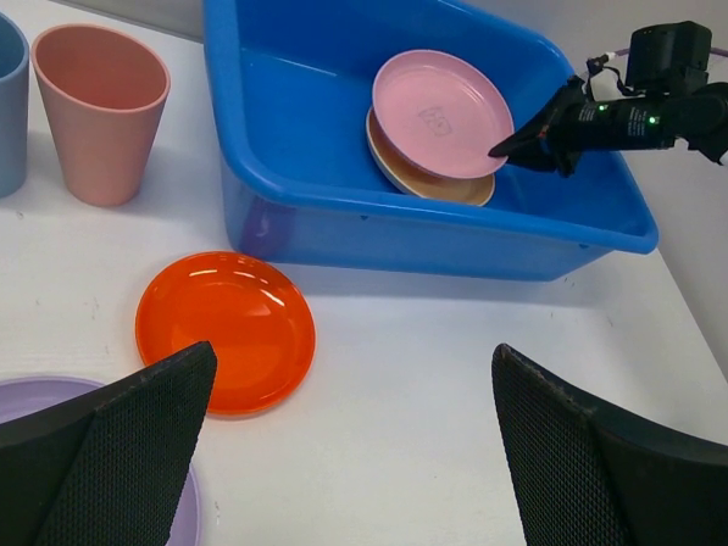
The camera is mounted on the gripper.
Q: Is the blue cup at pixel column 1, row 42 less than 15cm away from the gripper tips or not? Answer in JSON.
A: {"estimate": false}
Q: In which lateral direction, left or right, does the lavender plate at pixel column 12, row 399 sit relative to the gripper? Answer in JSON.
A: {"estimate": "left"}
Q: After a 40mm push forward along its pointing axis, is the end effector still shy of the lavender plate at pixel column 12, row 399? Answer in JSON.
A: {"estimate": true}
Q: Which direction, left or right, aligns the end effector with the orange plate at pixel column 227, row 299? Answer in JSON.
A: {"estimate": "left"}
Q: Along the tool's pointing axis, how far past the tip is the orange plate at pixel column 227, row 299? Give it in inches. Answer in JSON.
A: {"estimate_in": 7.4}
